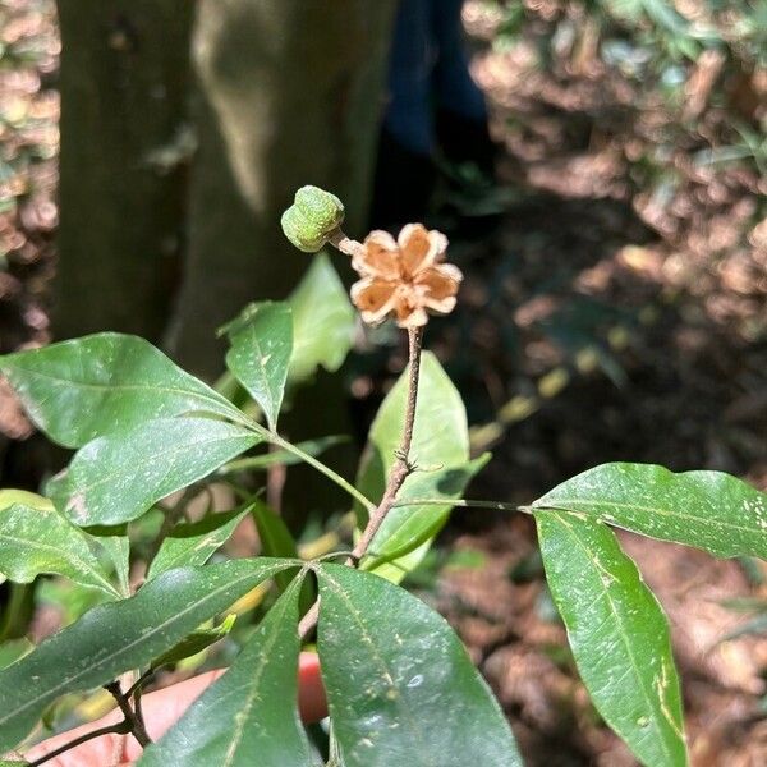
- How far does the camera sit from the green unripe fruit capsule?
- Somewhere near 28.7 cm.
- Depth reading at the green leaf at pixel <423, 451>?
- Approximately 37.8 cm.
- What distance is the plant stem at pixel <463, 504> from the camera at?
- That's 30.3 cm.
